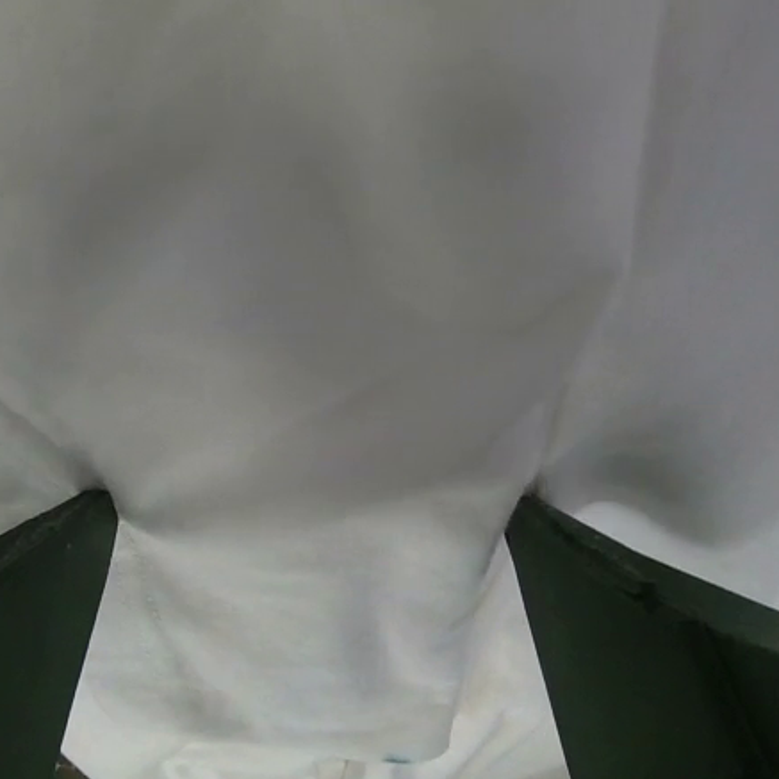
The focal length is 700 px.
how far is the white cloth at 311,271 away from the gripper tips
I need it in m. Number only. 0.061
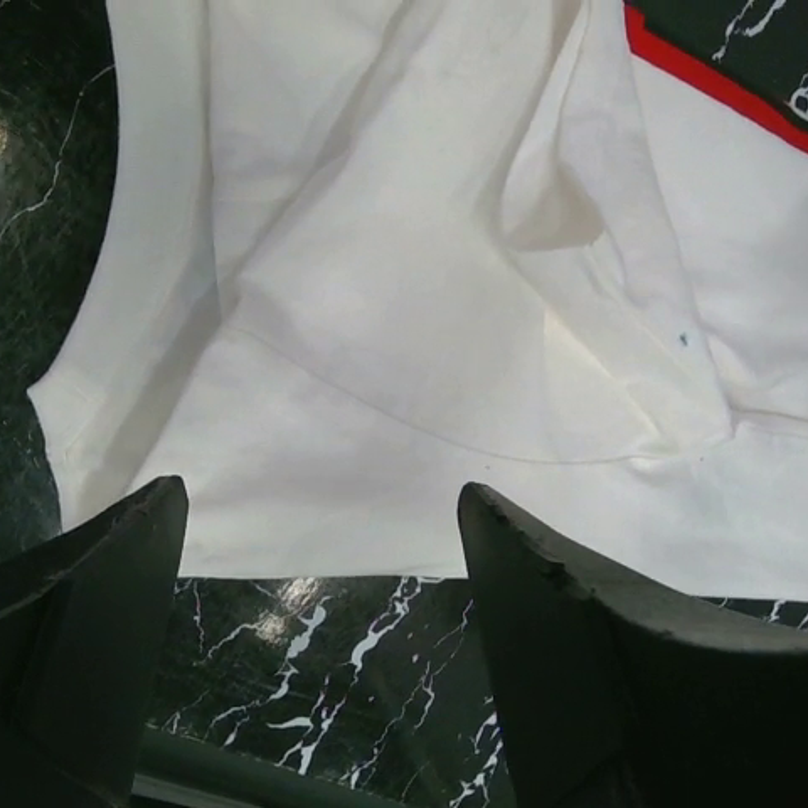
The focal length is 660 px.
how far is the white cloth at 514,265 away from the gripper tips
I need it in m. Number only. 0.149
